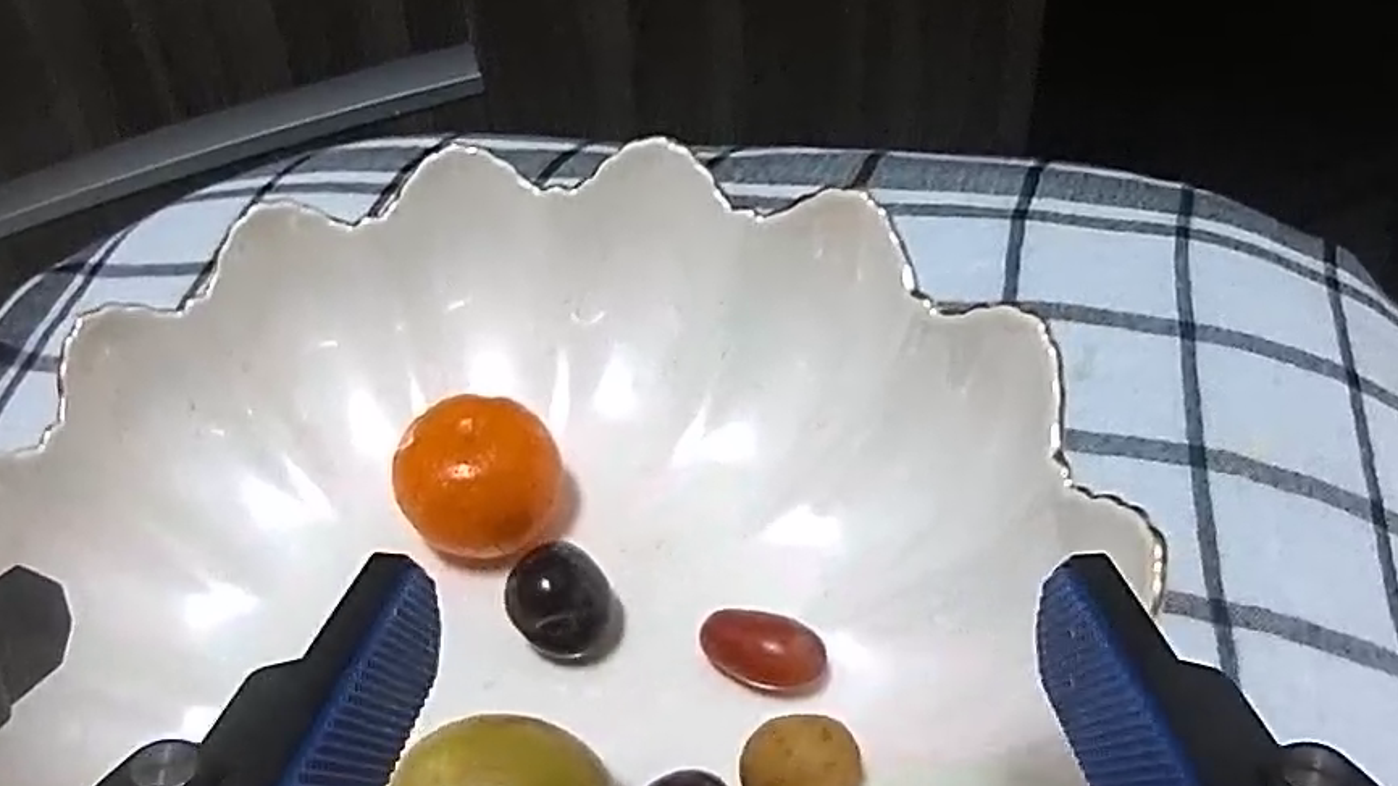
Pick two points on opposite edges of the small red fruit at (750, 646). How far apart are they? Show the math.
True span ~ 3.1 cm
Edge pixels: (701, 630), (827, 672)
Apparent span = sqrt((827 - 701)**2 + (672 - 630)**2) = 133 px
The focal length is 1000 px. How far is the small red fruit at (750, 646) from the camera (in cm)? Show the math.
Depth = focal length * true span / apparent span = 1000 * 3.1 / 133 = 23.3 cm
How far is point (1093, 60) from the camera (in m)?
0.645
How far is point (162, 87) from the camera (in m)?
0.531
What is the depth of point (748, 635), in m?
0.221
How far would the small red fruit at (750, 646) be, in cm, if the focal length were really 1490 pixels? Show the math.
Depth = focal length * true span / apparent span = 1490 * 3.1 / 133 = 34.7 cm
